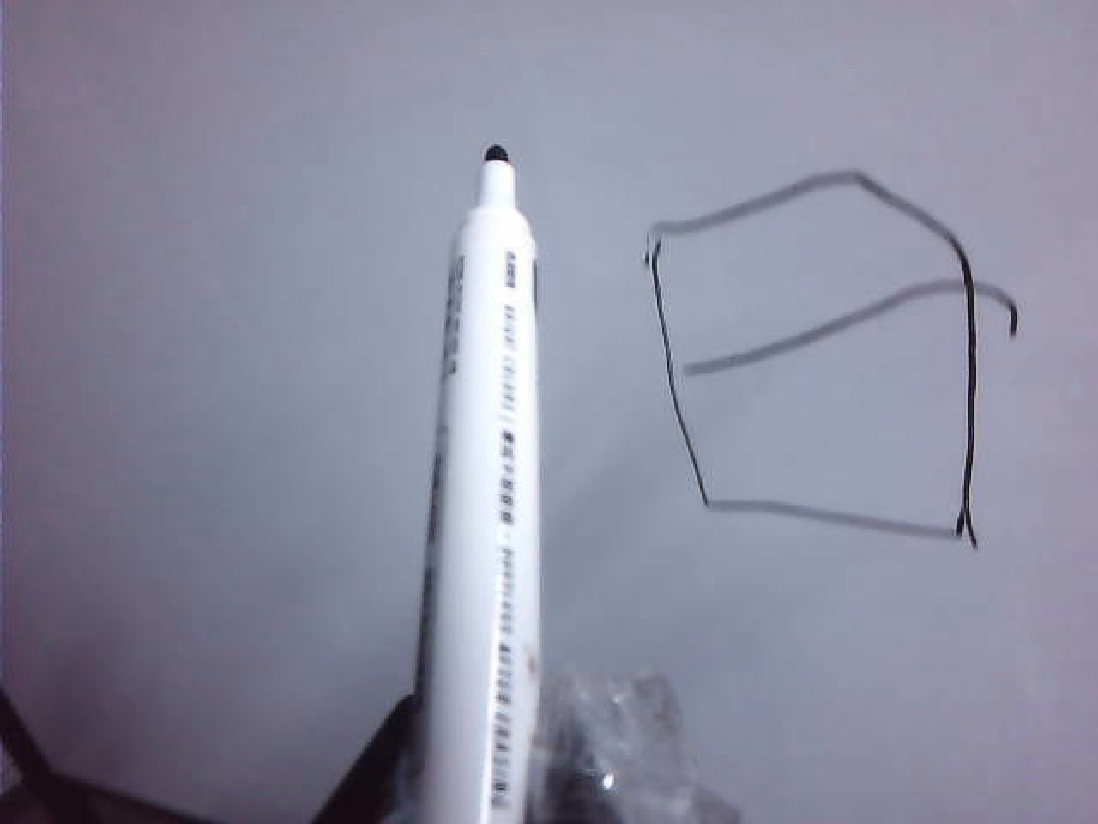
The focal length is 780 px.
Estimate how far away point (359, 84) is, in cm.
35.8
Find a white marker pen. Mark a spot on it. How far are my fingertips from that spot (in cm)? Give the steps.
Where the fingertips would meet: pixel (485, 713), depth ≈ 9.6 cm
White marker pen: pixel (482, 582), depth ≈ 9.5 cm
Ahead = object depth − fingertip depth = 9.5 − 9.6 = -0.1 cm
Right of the fingertips ≈ 0.0 cm
Down from the fingertips ≈ -1.6 cm
Straight-line distance = √(ahead² + right² + down²) = √((-0.1)² + 0.0² + (-1.6)²) = 1.6 cm
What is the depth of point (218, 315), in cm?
46.2
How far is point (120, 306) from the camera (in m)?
0.495
